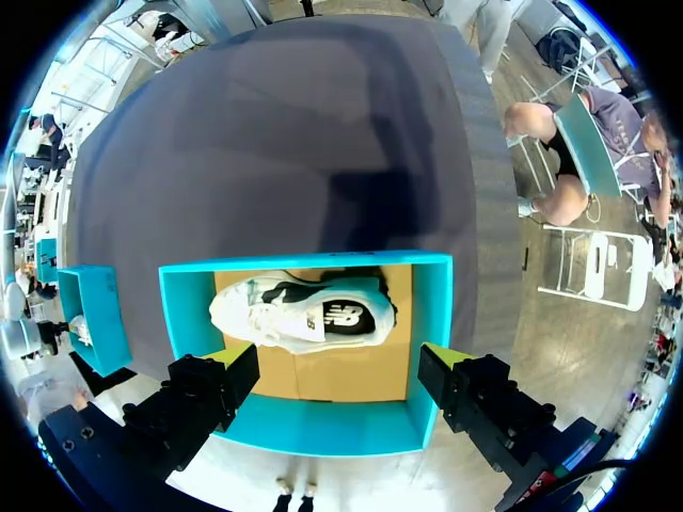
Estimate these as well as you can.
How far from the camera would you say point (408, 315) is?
It's 36.1 centimetres away.
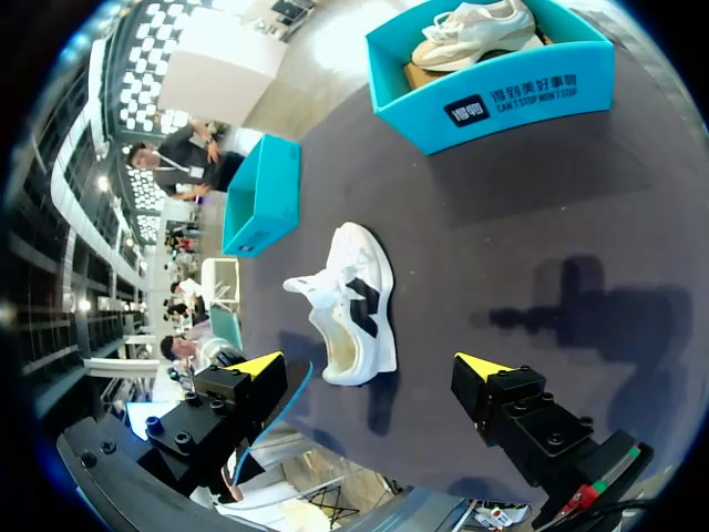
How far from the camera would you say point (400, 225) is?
It's 40.1 centimetres away.
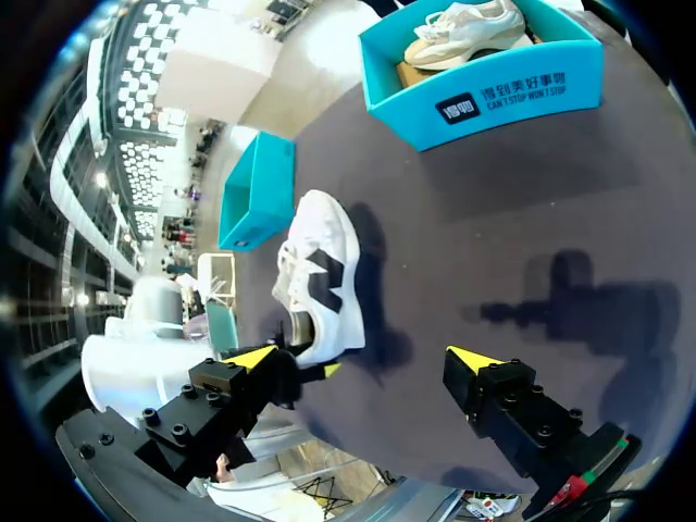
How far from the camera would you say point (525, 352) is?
It's 24.0 centimetres away.
